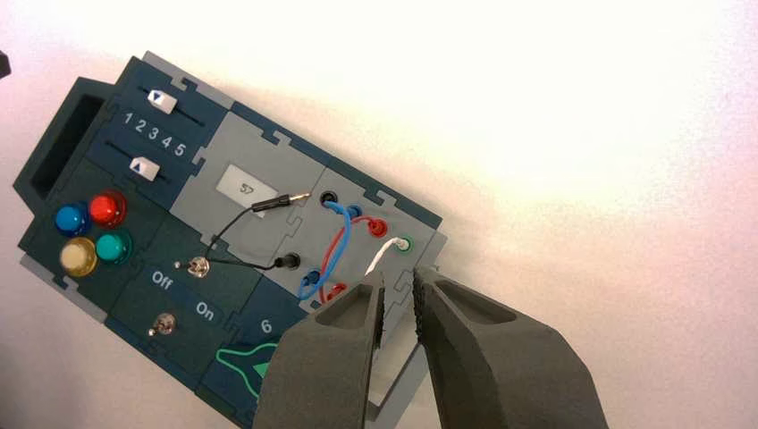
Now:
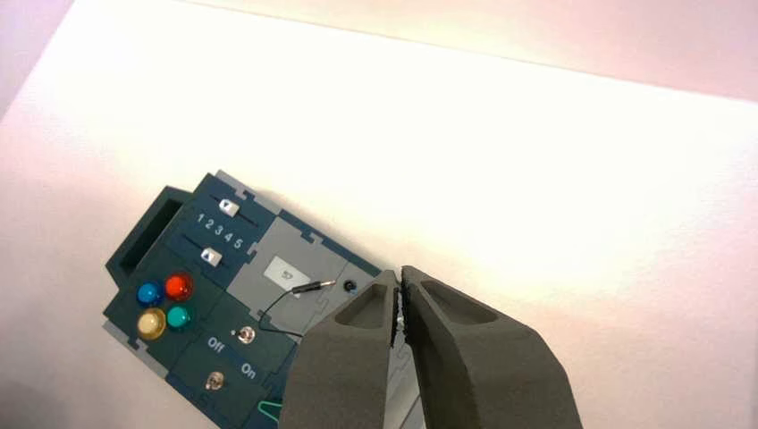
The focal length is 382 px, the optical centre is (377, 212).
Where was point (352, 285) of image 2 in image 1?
[333, 198]
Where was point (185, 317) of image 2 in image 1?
[119, 247]
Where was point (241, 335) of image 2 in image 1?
[192, 268]
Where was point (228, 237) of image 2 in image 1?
[166, 142]
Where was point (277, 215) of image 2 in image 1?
[229, 110]
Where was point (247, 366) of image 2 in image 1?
[202, 306]
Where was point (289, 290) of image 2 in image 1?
[249, 208]
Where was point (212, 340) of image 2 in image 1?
[157, 274]
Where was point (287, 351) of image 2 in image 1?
[252, 286]
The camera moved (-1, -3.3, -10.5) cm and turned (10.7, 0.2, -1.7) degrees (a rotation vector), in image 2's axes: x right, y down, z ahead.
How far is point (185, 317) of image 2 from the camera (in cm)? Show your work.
In image 1: (119, 247)
Lens distortion: small
Without the rotation = (119, 247) rotated by (-10.7, -0.2, 1.7) degrees = (106, 313)
Disparity in x = 106 - 185 = -79 px
Pixels from centre = 106 - 377 = -271 px
Depth = (focal length · move right - pixels from centre · move ahead) / disparity = (382 · (-1) - (-271) · (-10.5)) / (-79) = (-382 - 2845.5) / (-79) = -3227.5 / (-79) = 40.9 cm
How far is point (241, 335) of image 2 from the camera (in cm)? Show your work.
In image 1: (192, 268)
Lens distortion: small
Without the rotation = (192, 268) rotated by (-10.7, -0.2, 1.7) degrees = (179, 338)
Disparity in x = 179 - 241 = -62 px
Pixels from centre = 179 - 377 = -198 px
Depth = (focal length · move right - pixels from centre · move ahead) / disparity = (382 · (-1) - (-198) · (-10.5)) / (-62) = (-382 - 2079) / (-62) = -2461 / (-62) = 39.7 cm
